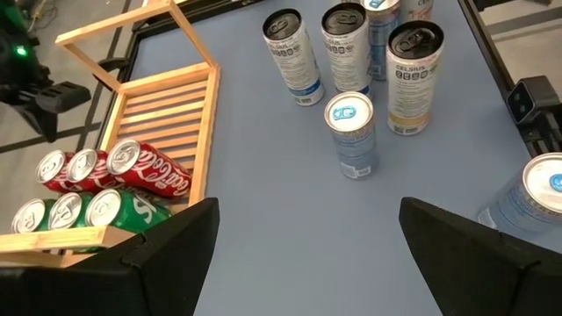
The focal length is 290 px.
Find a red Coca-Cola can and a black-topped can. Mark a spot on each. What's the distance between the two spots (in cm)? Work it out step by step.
Red Coca-Cola can: at (141, 167), depth ≈ 38.5 cm
Black-topped can: at (414, 47), depth ≈ 29.7 cm
Offset in the image plane ≈ 35.5 cm
Depth offset = 38.5 - 29.7 = 8.8 cm
Distance = √(offset in the image plane² + depth offset²) = √(35.5² + 8.8²) = 36.6 cm
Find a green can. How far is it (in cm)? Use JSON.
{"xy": [119, 210], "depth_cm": 34.9}
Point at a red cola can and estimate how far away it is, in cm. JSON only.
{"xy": [51, 176], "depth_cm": 40.5}
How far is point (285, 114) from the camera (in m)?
0.497
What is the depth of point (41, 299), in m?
0.038
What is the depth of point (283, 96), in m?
0.517
